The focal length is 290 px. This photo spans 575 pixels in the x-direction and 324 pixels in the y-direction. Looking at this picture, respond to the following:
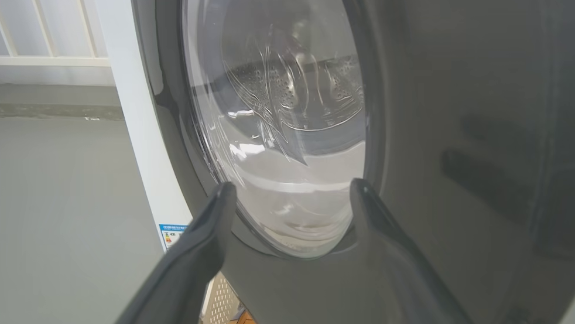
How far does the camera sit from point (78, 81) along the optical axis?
4.077 ft

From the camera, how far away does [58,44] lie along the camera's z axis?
3.755 feet

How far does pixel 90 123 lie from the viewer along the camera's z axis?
118.2 centimetres

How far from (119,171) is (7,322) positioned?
45.8cm

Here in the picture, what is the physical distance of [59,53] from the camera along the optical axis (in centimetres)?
116.4

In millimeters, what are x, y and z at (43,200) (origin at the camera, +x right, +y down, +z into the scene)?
(-659, 103, 805)

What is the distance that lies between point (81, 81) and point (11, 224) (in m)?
0.741

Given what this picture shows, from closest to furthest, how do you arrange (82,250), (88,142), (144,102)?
(144,102) < (82,250) < (88,142)

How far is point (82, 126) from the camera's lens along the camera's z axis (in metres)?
1.155

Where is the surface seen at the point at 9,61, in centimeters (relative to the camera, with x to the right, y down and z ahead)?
(-117.4, -41.9, 119.4)

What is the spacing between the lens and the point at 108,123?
117.8cm

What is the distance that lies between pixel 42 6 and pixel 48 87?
0.352m

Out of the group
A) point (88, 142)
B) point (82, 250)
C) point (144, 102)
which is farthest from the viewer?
point (88, 142)

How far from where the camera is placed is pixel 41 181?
87.1 cm

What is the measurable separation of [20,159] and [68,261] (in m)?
0.538

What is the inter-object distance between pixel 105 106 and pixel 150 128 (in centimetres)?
86.7

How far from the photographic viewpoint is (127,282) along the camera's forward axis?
2.039 ft

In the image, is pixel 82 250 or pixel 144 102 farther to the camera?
pixel 82 250

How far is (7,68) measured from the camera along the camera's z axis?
1.211 m

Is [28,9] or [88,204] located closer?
[88,204]

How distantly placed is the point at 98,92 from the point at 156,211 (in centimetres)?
95.7

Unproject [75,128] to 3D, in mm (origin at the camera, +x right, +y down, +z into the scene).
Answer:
(-823, -132, 1145)

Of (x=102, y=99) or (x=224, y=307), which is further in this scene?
(x=102, y=99)
